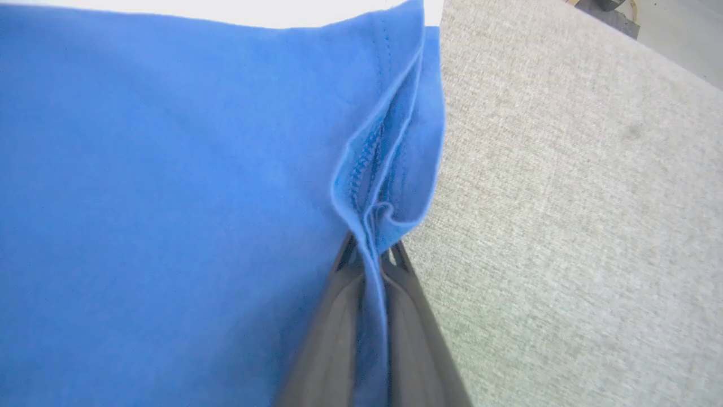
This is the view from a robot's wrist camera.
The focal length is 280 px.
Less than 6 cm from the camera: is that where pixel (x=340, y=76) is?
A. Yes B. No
B.
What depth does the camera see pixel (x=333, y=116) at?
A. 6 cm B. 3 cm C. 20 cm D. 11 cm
D.
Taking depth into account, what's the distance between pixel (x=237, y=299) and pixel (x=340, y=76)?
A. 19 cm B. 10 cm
B.
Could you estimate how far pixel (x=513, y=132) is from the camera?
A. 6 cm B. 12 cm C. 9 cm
B.
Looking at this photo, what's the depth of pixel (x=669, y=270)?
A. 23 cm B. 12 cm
B.
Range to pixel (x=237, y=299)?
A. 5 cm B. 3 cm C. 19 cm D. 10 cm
D.
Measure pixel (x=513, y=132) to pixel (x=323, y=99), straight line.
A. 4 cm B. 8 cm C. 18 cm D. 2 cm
B.
